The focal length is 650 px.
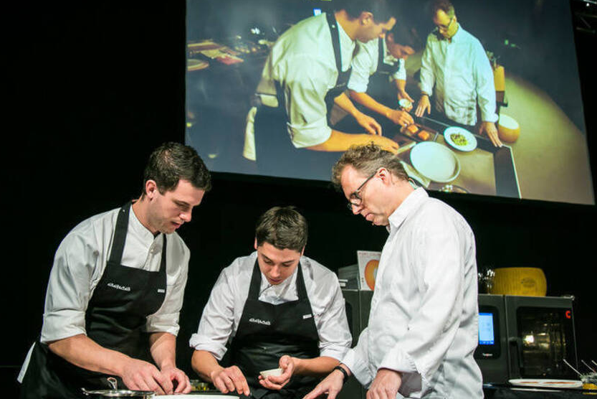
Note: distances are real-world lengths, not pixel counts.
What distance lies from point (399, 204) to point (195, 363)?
1.19 metres

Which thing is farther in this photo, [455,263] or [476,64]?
[476,64]

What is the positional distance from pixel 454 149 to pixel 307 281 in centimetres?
153

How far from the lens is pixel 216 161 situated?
11.5ft

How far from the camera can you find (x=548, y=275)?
14.4ft

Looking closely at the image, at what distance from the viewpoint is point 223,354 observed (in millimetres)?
2797

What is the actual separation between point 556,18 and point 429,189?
178cm

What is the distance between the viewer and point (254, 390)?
2780 millimetres

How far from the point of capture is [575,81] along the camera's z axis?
179 inches

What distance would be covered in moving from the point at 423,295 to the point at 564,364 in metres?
2.46

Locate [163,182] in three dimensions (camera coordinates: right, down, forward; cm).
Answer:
(-49, -6, 233)

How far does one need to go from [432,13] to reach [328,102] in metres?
1.06

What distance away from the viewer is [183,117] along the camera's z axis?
11.7 ft

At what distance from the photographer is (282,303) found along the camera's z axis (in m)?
2.90

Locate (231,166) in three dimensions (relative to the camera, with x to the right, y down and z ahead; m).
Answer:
(-0.37, -0.18, 3.53)

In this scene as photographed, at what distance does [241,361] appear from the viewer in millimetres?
2913

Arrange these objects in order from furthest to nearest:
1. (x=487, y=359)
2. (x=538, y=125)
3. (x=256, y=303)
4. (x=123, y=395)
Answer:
(x=538, y=125)
(x=487, y=359)
(x=256, y=303)
(x=123, y=395)

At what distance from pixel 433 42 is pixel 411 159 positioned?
862 mm

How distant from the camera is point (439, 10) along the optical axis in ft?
14.1

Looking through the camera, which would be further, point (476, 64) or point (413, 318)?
point (476, 64)

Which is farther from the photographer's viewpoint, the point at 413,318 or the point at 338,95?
the point at 338,95

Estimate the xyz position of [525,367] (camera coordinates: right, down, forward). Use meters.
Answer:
(1.32, 0.97, 3.80)

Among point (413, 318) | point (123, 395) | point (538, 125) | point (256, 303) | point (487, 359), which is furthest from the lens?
point (538, 125)
